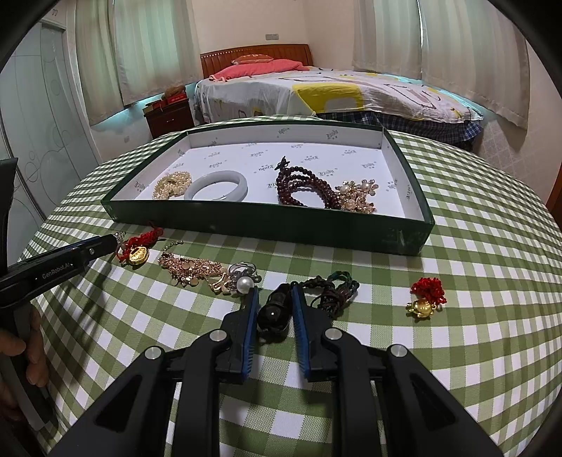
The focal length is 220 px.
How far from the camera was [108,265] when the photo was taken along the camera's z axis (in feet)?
0.55

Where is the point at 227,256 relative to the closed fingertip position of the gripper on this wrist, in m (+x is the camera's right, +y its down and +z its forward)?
(-0.037, -0.025, 0.033)

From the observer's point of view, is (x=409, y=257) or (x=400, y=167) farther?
(x=400, y=167)

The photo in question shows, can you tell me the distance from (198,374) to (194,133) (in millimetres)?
378

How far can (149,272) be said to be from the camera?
0.520ft

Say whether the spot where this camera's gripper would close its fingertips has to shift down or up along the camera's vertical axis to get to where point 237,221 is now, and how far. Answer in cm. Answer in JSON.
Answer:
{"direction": "up", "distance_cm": 5.2}

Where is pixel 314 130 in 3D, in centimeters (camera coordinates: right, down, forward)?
(6.0, -16.2, 28.2)

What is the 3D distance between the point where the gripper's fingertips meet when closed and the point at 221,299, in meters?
0.04

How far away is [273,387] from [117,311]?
132 millimetres

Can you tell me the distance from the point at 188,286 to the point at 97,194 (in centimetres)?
34.6

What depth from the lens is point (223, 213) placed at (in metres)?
0.16

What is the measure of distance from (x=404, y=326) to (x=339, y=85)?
598 millimetres

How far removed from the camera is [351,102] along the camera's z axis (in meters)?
0.48

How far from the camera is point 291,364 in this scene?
10.3 centimetres

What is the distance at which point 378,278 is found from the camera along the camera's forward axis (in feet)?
0.44

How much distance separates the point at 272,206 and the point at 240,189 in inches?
3.15

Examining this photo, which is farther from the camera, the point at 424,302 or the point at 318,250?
the point at 318,250

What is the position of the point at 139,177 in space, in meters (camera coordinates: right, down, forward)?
(-0.188, -0.090, 0.250)

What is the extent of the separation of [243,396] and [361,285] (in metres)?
0.10

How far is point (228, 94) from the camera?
0.85 metres

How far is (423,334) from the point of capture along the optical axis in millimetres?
100

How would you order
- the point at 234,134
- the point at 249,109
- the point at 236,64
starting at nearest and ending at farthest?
the point at 234,134
the point at 249,109
the point at 236,64

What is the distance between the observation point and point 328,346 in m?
0.07

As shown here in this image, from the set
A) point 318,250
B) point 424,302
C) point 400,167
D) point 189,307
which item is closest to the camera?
point 424,302

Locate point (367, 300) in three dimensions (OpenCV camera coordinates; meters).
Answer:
(0.059, 0.037, 0.124)

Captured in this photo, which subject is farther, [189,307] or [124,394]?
[189,307]

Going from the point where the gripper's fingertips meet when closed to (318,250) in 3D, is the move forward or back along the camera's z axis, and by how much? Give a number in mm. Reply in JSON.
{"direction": "forward", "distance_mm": 27}
